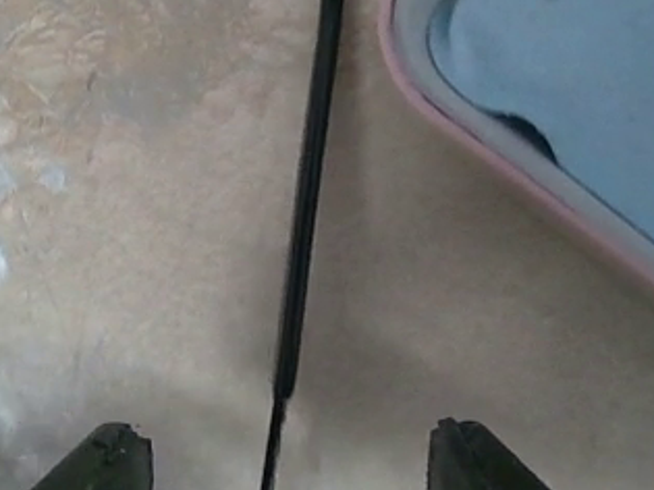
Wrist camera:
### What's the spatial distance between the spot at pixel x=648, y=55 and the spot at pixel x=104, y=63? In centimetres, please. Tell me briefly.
Looks like 7.4 cm.

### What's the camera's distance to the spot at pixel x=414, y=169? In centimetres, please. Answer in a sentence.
The spot at pixel x=414, y=169 sits about 11.4 cm away.

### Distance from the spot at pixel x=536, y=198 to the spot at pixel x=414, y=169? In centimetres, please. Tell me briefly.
Around 1.7 cm, point to point.

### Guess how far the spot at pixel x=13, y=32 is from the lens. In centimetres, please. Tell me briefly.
11.7 cm, roughly.

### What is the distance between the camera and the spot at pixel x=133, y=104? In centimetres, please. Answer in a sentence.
It's roughly 11.6 cm from the lens.

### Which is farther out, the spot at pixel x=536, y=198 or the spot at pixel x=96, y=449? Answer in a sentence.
The spot at pixel x=536, y=198 is the farther one.

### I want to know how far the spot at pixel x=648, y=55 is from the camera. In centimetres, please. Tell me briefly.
10.3 cm or so.

